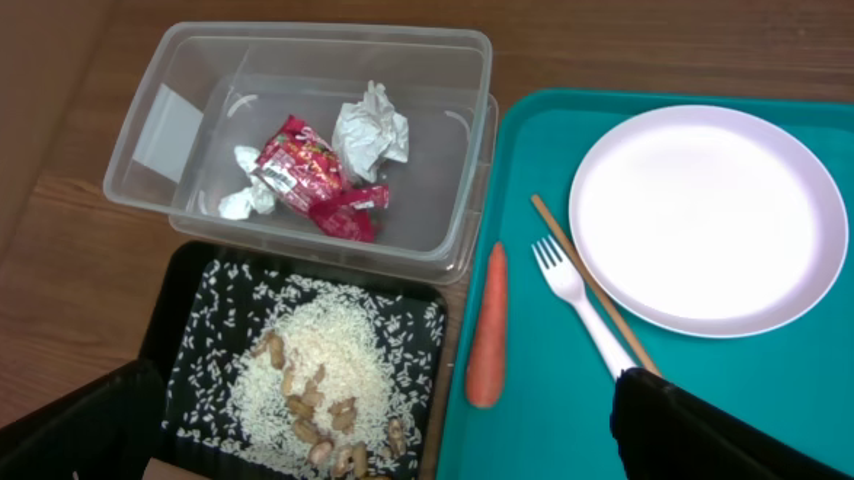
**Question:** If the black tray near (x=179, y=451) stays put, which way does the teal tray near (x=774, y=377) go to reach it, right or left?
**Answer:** left

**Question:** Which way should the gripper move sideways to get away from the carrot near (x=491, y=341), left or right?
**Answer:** left

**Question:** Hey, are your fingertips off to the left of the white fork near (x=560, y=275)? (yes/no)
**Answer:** yes

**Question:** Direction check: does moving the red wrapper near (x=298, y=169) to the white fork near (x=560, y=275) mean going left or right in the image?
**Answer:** right

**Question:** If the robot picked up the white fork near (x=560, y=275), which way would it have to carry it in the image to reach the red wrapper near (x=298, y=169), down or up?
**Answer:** up

